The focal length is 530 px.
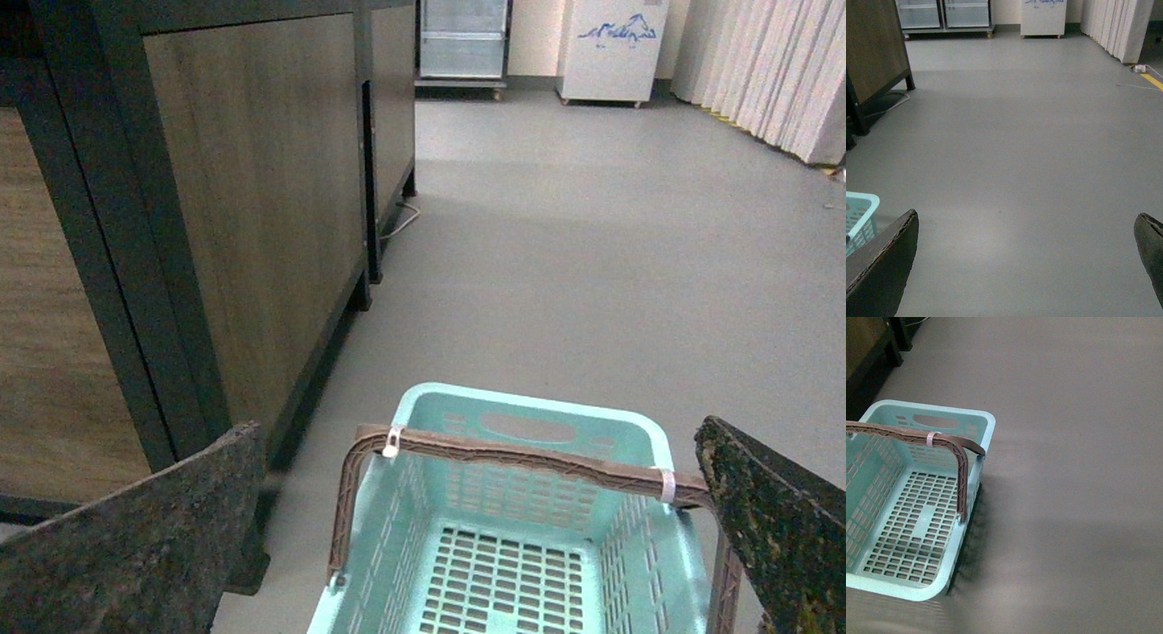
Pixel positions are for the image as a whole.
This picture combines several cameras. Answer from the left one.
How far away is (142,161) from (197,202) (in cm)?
7.5

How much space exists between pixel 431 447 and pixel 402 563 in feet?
0.766

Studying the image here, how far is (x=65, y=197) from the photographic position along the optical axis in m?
0.361

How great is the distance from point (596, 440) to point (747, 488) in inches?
20.99

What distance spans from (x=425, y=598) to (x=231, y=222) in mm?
452

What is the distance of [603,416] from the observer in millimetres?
577

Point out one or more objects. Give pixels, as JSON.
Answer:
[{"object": "basket", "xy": [527, 424]}, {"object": "white freezer", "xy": [612, 50]}]

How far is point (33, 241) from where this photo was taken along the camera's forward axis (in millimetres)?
393

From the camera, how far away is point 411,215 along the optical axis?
1.658 meters

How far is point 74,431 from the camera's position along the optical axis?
500 millimetres

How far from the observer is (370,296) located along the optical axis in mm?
1191

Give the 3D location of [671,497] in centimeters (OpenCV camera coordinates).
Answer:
(16.8, 11.7, 35.2)

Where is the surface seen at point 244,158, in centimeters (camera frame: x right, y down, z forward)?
(-17.0, -15.7, 50.2)

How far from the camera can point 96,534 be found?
0.209 feet

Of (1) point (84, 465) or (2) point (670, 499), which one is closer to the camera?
(2) point (670, 499)

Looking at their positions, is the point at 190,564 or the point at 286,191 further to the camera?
the point at 286,191

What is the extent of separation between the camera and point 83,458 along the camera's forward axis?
51.9 centimetres
